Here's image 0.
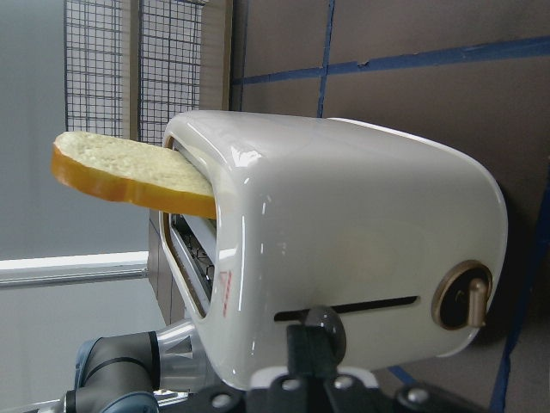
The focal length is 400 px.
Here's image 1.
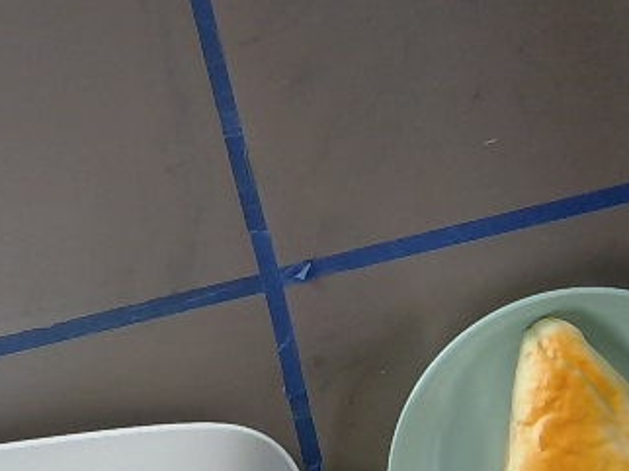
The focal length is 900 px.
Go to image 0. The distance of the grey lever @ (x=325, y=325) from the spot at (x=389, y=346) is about 6 cm.
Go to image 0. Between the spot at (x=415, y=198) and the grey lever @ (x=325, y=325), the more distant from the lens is the spot at (x=415, y=198).
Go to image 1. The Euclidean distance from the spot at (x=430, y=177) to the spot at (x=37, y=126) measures 20 cm.
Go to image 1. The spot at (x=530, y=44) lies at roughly 46 cm from the camera.
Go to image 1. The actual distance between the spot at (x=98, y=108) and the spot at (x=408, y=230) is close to 17 cm.
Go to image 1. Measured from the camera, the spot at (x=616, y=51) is 46 cm away.
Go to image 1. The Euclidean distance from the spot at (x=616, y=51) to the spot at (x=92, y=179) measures 27 cm.
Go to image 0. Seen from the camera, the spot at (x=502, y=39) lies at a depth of 23 cm.
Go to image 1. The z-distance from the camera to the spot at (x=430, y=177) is 46 cm.
